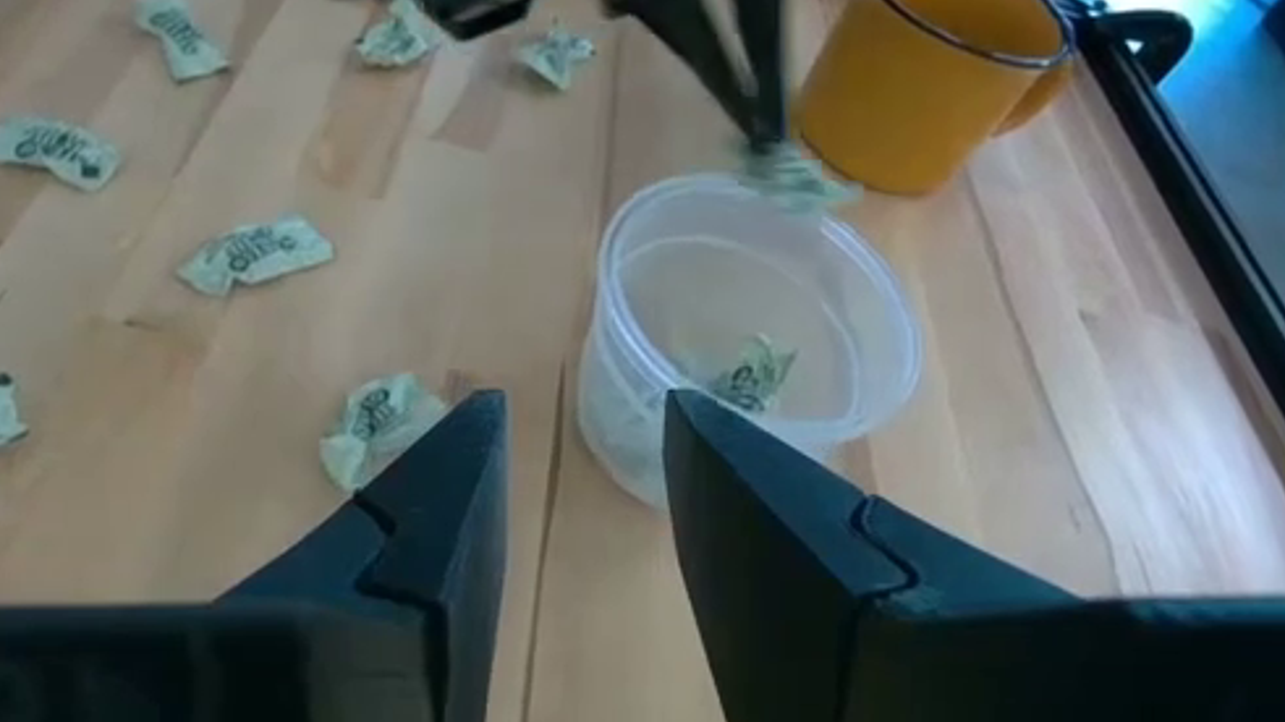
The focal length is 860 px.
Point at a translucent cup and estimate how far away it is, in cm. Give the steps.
Pixel: (723, 270)
Endpoints: (581, 371), (891, 273)
Size in pixels = sqrt((891 - 581)^2 + (371 - 273)^2) = 325 px
Actual size: about 11.0 cm
Distance = focal length * actual size / size in pixels = 860 * 11.0 / 325 = 29.1 cm
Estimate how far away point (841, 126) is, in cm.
44.9
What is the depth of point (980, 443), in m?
0.361
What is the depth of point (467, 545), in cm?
7.2
